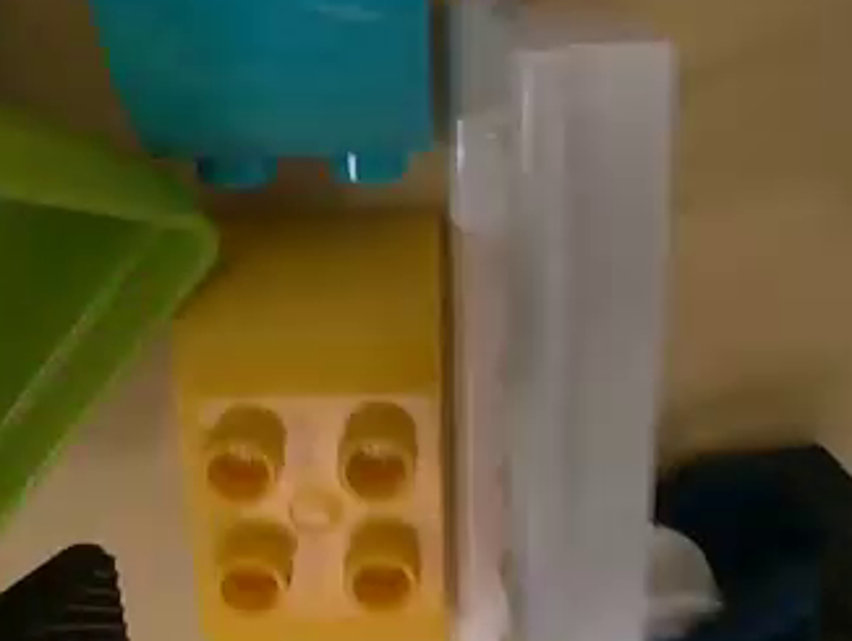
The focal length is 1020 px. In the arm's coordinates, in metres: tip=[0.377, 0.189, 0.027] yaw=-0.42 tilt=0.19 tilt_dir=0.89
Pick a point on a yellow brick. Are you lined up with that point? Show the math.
Yellow brick: at (314, 438)
Where the gripper would land: (460, 453)
Error right in the picture ≈ -0.016 m
Error up in the picture ≈ 0.003 m
Picture right, in the arm's axes = (cos(yaw), sin(yaw)) = (cos(-0.42), sin(-0.42)) = (0.913, -0.408)
Picture up, in the arm's axes = (-sin(yaw), cos(yaw)) = (0.408, 0.913)
Move = error right × picture right + error up × picture up = -0.016 × (0.913, -0.408) + 0.003 × (0.408, 0.913) = (-0.013, 0.009) m
New position = tip + move = (0.377, 0.189) + (-0.013, 0.009) = (0.364, 0.198) m
Distance to move = √((-0.013)² + 0.009²) = 0.016 m
Lined up (within 0.02 m)? 0.016 < 0.02, so yes
